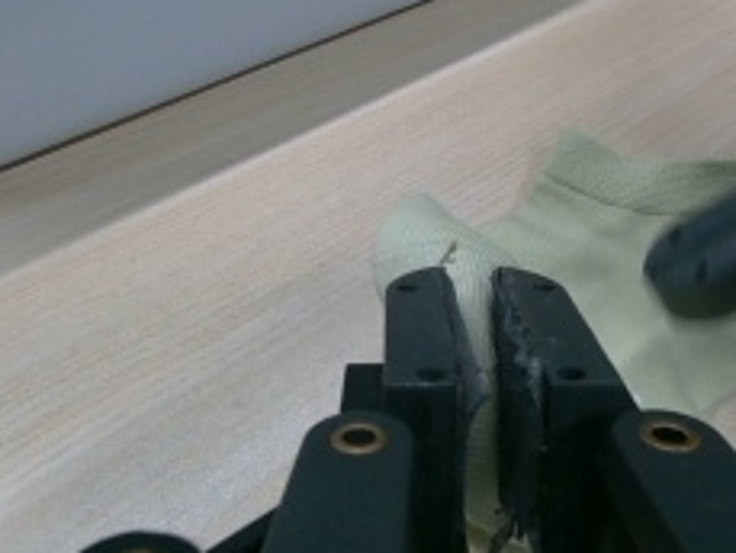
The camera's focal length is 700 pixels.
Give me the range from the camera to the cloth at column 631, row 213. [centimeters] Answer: 22.0
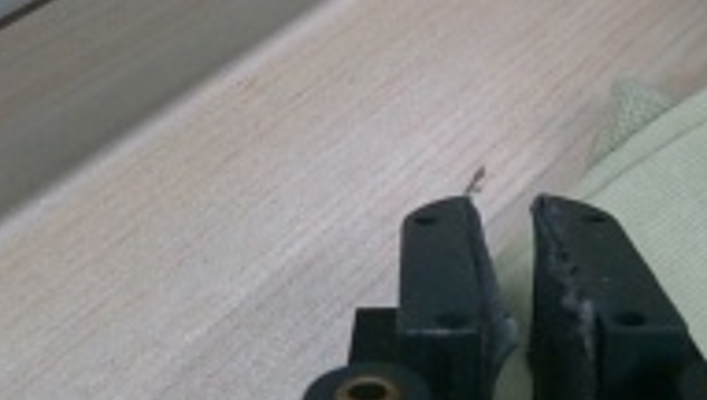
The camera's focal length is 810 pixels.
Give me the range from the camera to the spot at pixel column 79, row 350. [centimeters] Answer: 12.1
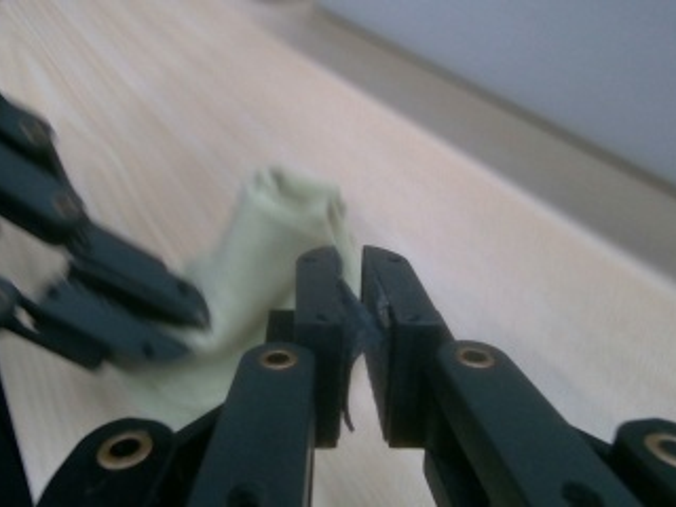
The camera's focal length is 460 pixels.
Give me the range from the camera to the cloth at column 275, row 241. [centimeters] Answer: 12.6
